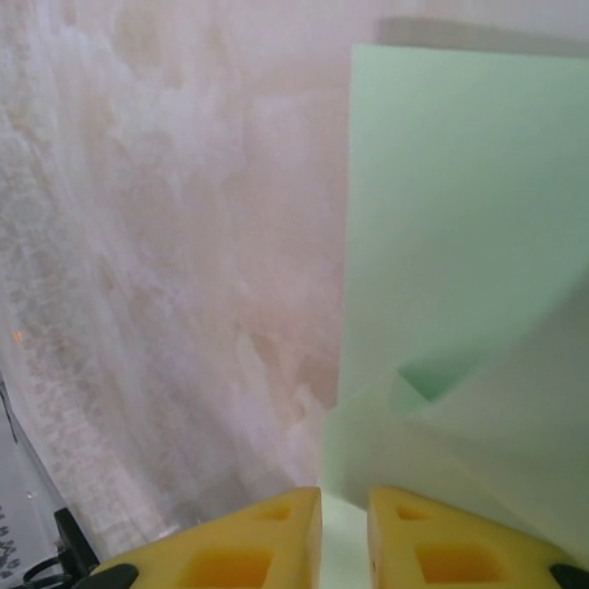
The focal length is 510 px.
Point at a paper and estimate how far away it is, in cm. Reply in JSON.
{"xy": [555, 215], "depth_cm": 5.5}
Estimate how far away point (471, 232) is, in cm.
6.4
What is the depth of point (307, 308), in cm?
9.4
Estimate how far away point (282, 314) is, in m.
0.100
